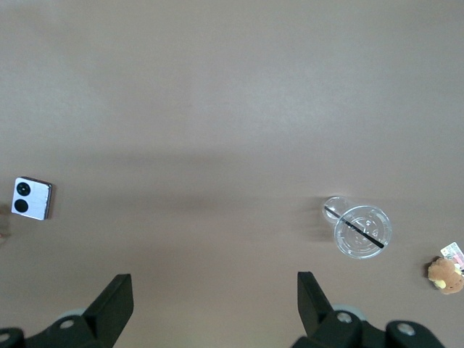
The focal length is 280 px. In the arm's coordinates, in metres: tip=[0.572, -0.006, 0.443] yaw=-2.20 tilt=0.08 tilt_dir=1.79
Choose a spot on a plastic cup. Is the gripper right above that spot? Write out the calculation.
Plastic cup: pixel (361, 226)
Where the gripper would land: (237, 166)
Gap right in the picture ≈ 0.221 m
Gap up in the picture ≈ -0.091 m
Picture right, in the arm's axes = (cos(yaw), sin(yaw)) = (cos(-2.20), sin(-2.20)) = (-0.589, -0.808)
Picture up, in the arm's axes = (-sin(yaw), cos(yaw)) = (0.808, -0.589)
Move = gap right × picture right + gap up × picture up = 0.221 × (-0.589, -0.808) + (-0.091) × (0.808, -0.589) = (-0.204, -0.125) m
New position = tip + move = (0.572, -0.006) + (-0.204, -0.125) = (0.368, -0.131) m
Length of the move = √((-0.204)² + (-0.125)²) = 0.239 m
Lined up (within 0.02 m)? 0.239 ≥ 0.02, so no
